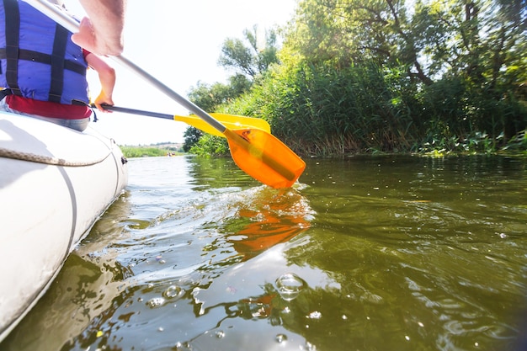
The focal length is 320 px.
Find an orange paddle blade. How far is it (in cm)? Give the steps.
Pixel: (264, 157)
Edges: (223, 132), (297, 178)
Span in pixels = √((297 - 223)² + (178 - 132)²) = 87 px
Real span ≈ 39.2 cm
Depth = focal length × real span / span in pixels = 320 × 39.2 / 87 = 144.2 cm
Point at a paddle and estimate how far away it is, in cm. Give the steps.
Pixel: (199, 123)
Edges: (92, 106), (270, 128)
Span in pixels = √((270 - 92)² + (128 - 106)²) = 179 px
Real span ≈ 92.1 cm
Depth = focal length × real span / span in pixels = 320 × 92.1 / 179 = 164.6 cm
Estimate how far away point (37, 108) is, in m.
1.171
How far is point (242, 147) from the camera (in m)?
1.423
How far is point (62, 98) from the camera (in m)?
1.180
